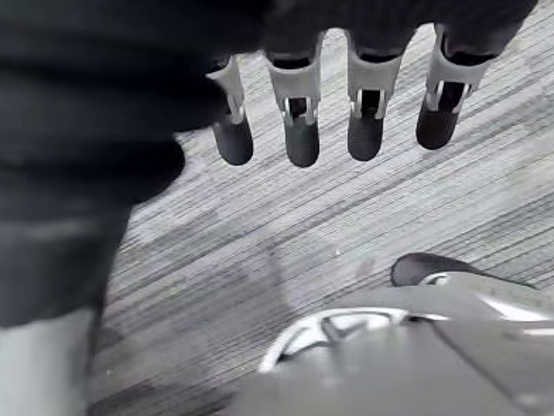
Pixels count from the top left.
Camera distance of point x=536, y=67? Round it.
55 centimetres.

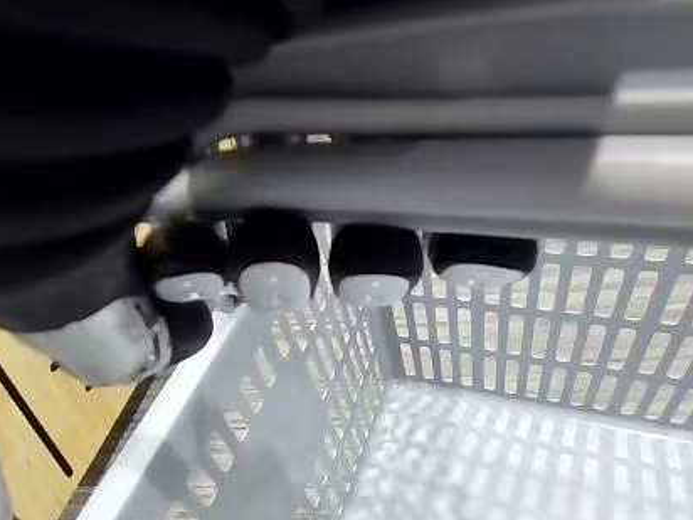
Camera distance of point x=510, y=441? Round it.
34 centimetres.

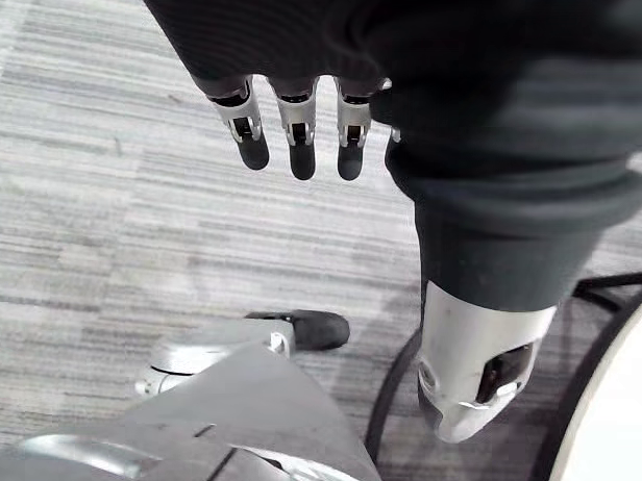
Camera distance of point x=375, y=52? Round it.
6 centimetres.

